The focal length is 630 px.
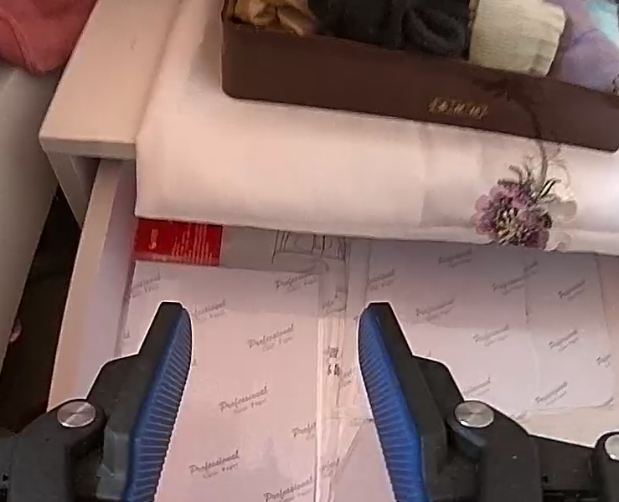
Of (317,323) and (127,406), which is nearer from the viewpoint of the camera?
(127,406)

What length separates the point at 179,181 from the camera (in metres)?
0.313

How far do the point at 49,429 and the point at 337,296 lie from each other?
12.93 inches

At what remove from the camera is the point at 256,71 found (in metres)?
0.307

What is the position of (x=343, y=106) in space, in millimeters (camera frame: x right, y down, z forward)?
(19, -81, 327)

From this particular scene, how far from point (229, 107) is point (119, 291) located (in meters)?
0.129

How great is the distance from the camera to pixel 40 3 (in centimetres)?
32.5

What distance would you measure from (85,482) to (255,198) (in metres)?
0.260

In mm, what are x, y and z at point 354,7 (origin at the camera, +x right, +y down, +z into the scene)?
(24, -120, 277)

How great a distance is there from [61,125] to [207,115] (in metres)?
0.088

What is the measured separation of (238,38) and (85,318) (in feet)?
0.565

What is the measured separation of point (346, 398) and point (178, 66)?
9.00 inches

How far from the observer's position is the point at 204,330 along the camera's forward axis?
1.221 ft

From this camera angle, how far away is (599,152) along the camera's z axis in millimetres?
343

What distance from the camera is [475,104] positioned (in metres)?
0.315

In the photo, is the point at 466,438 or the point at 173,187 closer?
the point at 466,438

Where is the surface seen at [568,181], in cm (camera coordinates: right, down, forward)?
(15.5, -3.7, 33.0)

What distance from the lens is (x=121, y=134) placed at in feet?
1.049

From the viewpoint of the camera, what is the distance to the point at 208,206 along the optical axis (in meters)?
0.318

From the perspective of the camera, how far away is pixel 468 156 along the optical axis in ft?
1.081
